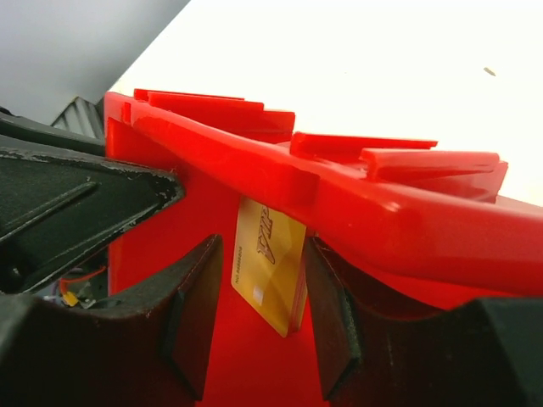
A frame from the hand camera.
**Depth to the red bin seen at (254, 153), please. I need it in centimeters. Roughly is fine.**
8 centimeters

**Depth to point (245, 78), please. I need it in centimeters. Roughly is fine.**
40 centimeters

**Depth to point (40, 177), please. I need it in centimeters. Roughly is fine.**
13 centimeters

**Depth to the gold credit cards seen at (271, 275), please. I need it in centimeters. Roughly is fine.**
17 centimeters

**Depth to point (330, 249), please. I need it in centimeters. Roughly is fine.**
12 centimeters

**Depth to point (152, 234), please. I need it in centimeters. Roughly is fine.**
16 centimeters

